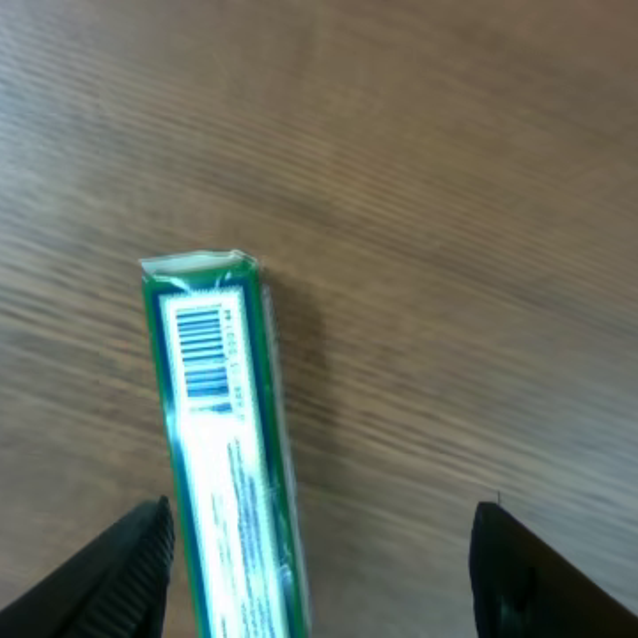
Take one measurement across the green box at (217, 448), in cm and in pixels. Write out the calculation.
Actual span ≈ 2.5 cm
Edge pixels: (170, 455), (286, 439)
Span in the image = √((286 − 170)² + (455 − 439)²) = 117 px
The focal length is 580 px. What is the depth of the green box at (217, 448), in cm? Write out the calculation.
Depth = focal length × actual span / span in the image = 580 × 2.5 / 117 = 12.4 cm
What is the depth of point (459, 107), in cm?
16.0
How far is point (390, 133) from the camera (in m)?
0.158
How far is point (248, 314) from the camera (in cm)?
12.1
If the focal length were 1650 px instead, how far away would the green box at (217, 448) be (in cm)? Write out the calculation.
Depth = focal length × actual span / span in the image = 1650 × 2.5 / 117 = 35.3 cm
